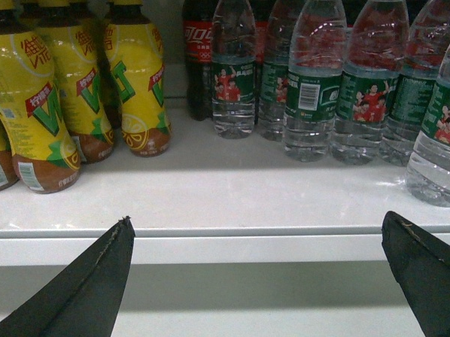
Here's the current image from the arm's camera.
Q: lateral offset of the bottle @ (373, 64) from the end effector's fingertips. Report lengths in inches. Something like 5.9 inches to the right.
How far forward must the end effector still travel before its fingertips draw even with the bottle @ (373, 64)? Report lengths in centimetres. That'd be 26.2 centimetres.
